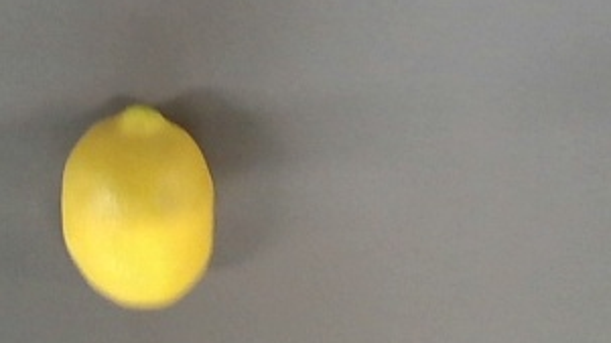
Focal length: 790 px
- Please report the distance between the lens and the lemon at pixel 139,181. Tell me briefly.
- The lemon at pixel 139,181 has a depth from the camera of 12.2in.
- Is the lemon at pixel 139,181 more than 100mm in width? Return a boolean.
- False
